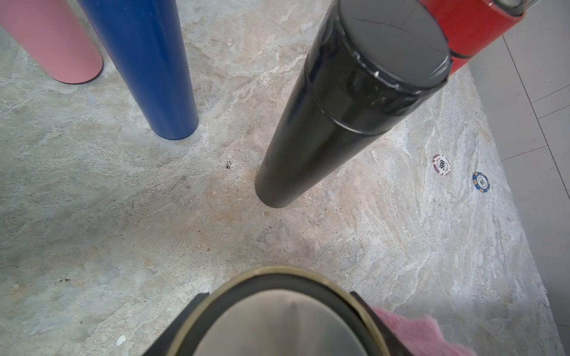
Say how far the surface at 71,254 is from the surface at 203,262. A rough figure will do. Don't use digits.
=> Fourteen centimetres.
Say how far the surface at 468,22 is from the surface at 75,79. A rough figure will do. Don't use digits.
=> Forty-one centimetres.
Say how far the surface at 446,223 is from the surface at 469,259. A rough figure will do. Don't use digits.
=> Seven centimetres.
The surface at 67,283 is how far from the camera? A rough figure will do. Don't use digits.
=> Twenty-one centimetres.
depth of the surface at 71,254
A rough figure will do. Don't use digits.
=> Twenty-one centimetres.
the depth at the surface at 203,262? A rough figure will do. Don't use digits.
=> Twenty-four centimetres.
Estimate the camera's range to the surface at 446,223. A rough figure will do. Don't use digits.
=> Thirty-five centimetres.
What's the distance from my viewpoint to the surface at 75,79? A rough figure will do. Don't use digits.
=> Twenty-five centimetres.
